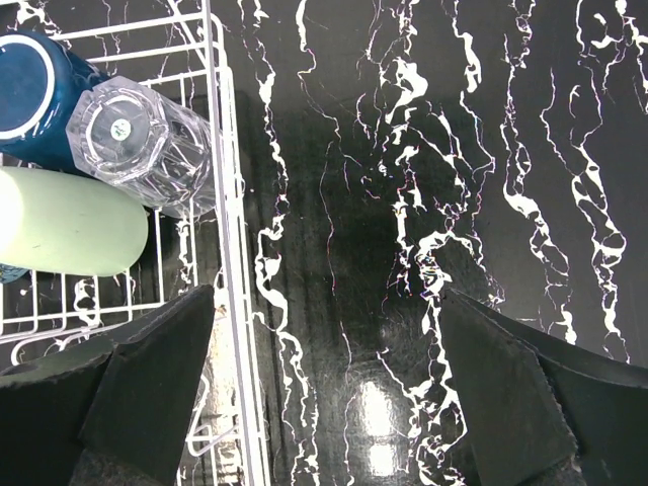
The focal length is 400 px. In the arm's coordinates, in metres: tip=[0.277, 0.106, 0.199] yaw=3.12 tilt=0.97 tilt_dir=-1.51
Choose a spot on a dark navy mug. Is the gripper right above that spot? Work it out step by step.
Dark navy mug: pixel (44, 78)
Spot straight below the gripper: (351, 290)
Error right in the picture ≈ -0.189 m
Error up in the picture ≈ 0.137 m
Picture right, in the arm's axes = (cos(yaw), sin(yaw)) = (cos(3.12), sin(3.12)) = (-1.000, 0.022)
Picture up, in the arm's axes = (-sin(yaw), cos(yaw)) = (-0.022, -1.000)
Move = error right × picture right + error up × picture up = -0.189 × (-1.000, 0.022) + 0.137 × (-0.022, -1.000) = (0.186, -0.141) m
Goal = tip + move = (0.277, 0.106) + (0.186, -0.141) = (0.463, -0.035) m
Distance to move = √(0.186² + (-0.141)²) = 0.233 m
Lined up (within 0.02 m)? 0.233 ≥ 0.02, so no
